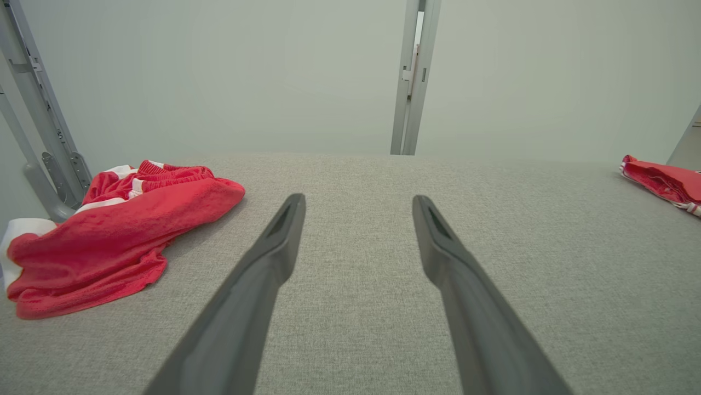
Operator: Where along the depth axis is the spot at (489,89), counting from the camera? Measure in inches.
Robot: roughly 29.7 inches
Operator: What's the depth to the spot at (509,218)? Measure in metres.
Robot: roughly 0.331 metres
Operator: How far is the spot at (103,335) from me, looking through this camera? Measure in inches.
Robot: roughly 7.6 inches
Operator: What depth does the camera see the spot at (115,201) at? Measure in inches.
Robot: roughly 11.0 inches
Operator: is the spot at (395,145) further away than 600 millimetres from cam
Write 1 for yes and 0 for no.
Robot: 1
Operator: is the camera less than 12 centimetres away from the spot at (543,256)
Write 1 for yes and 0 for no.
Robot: 0
